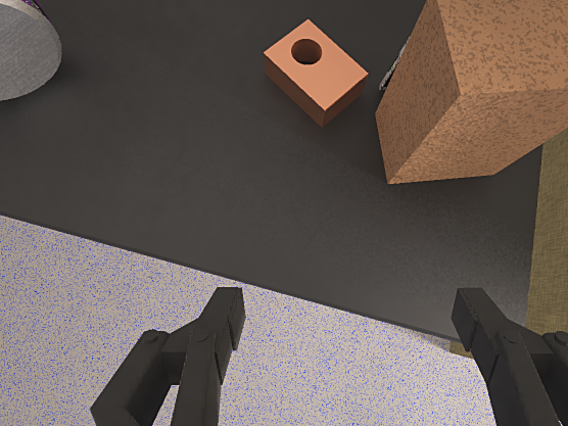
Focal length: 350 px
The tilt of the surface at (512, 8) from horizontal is 0°.
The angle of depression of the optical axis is 75°.
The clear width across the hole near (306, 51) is 1 inch.
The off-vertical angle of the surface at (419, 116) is 0°.
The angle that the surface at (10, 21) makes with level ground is 90°.
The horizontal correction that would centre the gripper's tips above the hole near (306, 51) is 7 inches.
